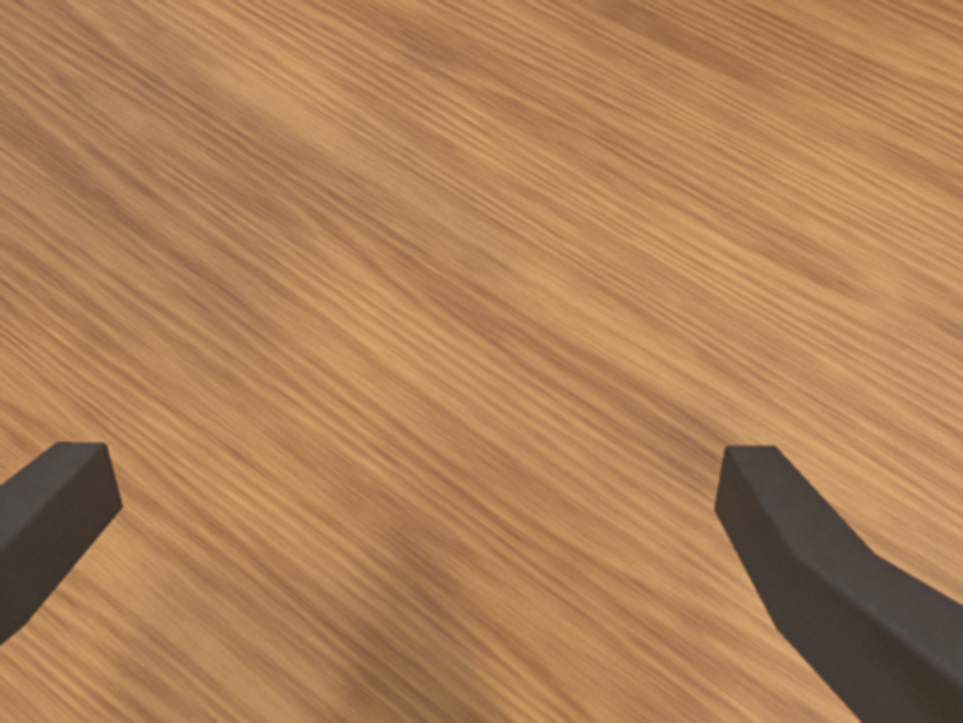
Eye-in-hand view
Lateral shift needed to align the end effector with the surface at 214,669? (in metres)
0.045 m to the left

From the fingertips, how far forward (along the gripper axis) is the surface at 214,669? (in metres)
0.014 m

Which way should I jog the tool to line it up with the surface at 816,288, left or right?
right

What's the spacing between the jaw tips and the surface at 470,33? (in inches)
6.2 in

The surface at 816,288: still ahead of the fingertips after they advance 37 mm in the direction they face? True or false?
true

